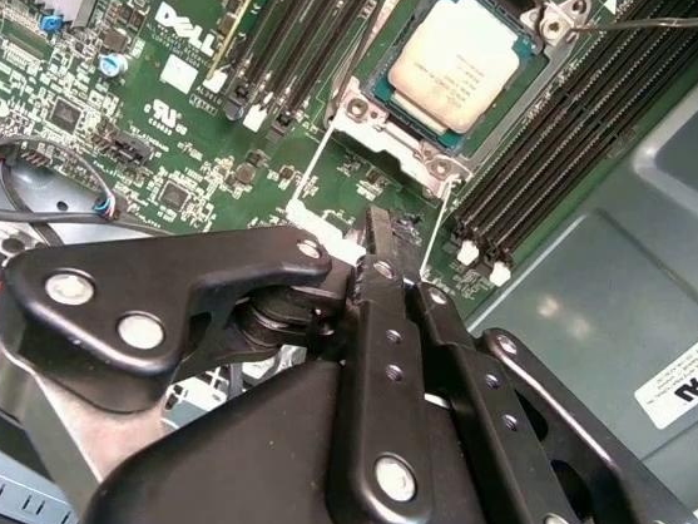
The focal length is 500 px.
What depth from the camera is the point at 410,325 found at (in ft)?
0.33

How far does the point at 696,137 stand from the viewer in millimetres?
206

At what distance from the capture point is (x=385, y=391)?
0.08 metres

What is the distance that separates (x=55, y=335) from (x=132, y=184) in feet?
0.64

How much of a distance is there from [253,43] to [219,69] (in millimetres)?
19

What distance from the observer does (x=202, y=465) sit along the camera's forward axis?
0.193 feet

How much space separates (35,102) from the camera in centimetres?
22.1

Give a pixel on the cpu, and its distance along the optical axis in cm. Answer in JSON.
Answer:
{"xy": [459, 57], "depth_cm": 20.1}

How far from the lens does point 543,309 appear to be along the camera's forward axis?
22.6 cm

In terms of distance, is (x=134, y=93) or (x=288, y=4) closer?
(x=288, y=4)

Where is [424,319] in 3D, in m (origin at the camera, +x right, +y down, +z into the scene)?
(0.018, 0.014, 0.118)

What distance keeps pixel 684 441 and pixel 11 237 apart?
318mm

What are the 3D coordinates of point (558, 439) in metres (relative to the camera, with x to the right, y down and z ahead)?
(0.043, 0.036, 0.101)

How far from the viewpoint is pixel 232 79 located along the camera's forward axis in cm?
20.5

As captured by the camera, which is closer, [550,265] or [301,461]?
[301,461]

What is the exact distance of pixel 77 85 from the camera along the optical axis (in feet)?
0.71

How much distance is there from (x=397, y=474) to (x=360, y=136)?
170mm

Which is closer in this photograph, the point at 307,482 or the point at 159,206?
the point at 307,482
